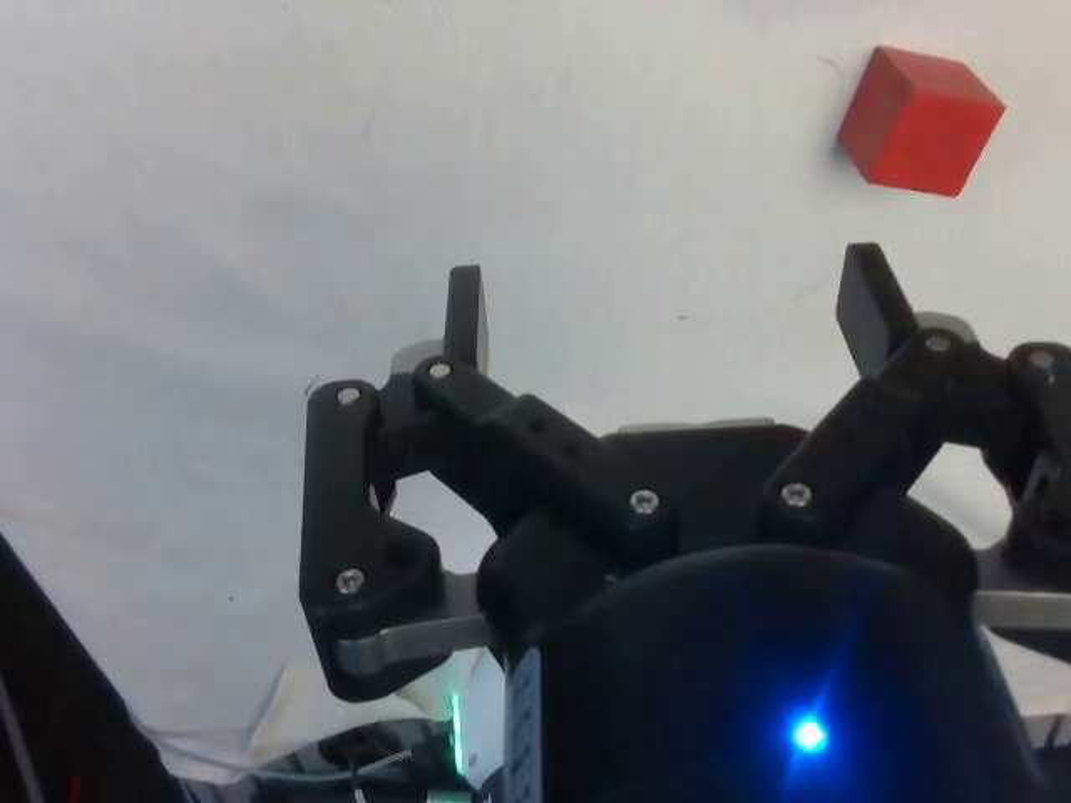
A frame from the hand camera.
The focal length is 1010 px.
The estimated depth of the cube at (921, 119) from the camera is 18.4 inches.
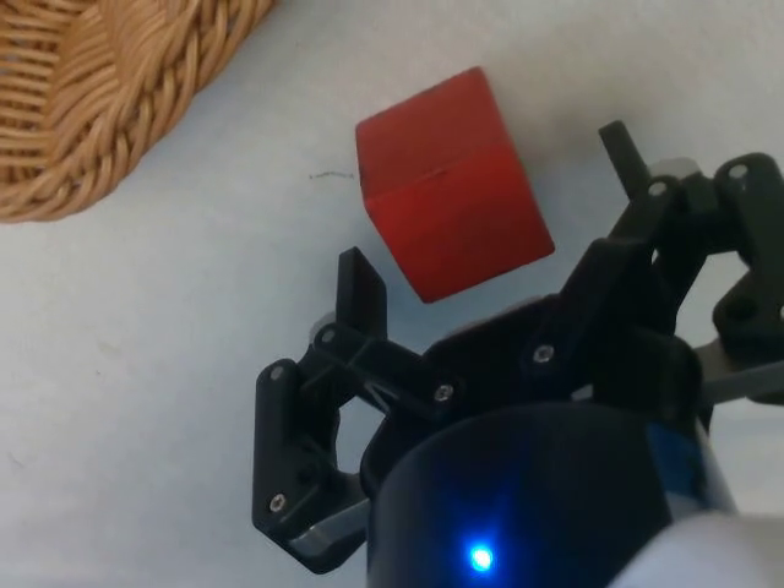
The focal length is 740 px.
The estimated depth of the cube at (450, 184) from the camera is 8.8 inches.
